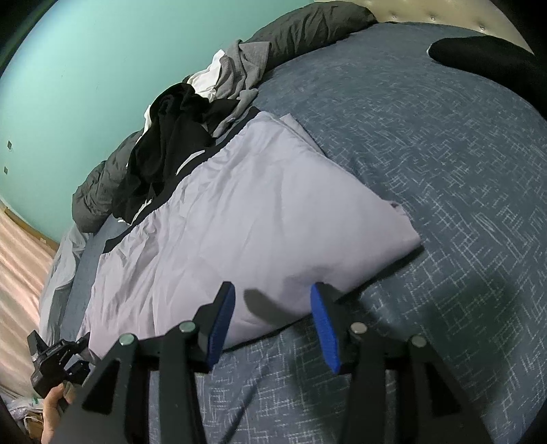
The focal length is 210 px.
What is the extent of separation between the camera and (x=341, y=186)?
13.6cm

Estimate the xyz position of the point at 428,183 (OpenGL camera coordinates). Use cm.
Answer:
(13.4, 4.1, -14.0)

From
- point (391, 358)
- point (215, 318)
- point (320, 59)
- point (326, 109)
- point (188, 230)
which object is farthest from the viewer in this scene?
point (320, 59)

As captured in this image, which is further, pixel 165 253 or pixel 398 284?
pixel 165 253

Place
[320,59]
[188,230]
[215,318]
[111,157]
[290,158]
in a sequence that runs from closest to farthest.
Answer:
[215,318] < [290,158] < [188,230] < [320,59] < [111,157]

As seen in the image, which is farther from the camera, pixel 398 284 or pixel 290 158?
pixel 290 158

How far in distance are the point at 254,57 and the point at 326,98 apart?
19.50 inches

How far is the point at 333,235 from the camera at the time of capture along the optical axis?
0.13 m

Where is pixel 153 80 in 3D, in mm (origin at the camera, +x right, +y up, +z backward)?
(-656, 840, -790)

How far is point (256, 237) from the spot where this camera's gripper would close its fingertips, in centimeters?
4.3

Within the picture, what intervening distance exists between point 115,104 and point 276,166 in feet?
4.28

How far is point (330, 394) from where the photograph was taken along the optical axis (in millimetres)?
100

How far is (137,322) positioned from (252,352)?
0.16m

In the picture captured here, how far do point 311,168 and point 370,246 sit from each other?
0.251 feet

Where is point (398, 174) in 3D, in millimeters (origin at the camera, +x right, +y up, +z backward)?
(117, 53, -164)

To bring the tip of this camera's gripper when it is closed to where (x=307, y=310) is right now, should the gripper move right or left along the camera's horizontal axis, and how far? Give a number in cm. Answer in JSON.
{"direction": "right", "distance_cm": 2.3}

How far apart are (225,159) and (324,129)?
145 mm

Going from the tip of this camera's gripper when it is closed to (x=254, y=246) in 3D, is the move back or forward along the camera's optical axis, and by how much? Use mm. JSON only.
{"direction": "forward", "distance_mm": 23}

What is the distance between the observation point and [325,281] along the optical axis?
125 millimetres

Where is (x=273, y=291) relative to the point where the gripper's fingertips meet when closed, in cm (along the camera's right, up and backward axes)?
(0.0, -0.3, -0.6)

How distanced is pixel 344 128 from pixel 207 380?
32.3 cm

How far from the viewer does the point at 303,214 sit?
0.14 meters

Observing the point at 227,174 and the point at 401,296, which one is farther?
the point at 227,174

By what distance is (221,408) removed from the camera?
126 millimetres

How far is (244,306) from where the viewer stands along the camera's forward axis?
0.463 ft

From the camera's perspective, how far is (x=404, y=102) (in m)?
0.20

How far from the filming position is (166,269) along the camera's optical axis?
0.681 feet
